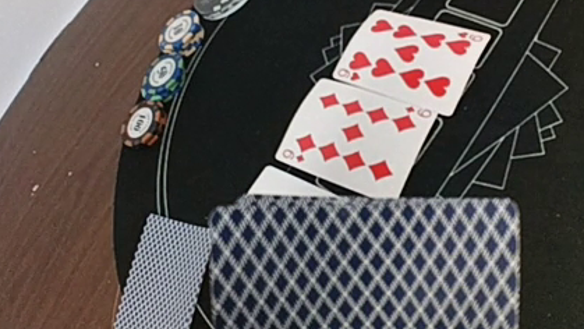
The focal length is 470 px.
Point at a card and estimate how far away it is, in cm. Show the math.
Location: (354, 137)
Edges: (336, 184), (373, 92)
Span in the image = sqrt((373 - 336)^2 + (184 - 92)^2) = 99 px
Real span ≈ 6.0 cm
Distance from the camera = focal length * real span / span in the image = 470 * 6.0 / 99 = 28.5 cm
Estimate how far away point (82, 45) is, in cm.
45.4
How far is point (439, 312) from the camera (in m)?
0.07
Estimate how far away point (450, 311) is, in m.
0.07
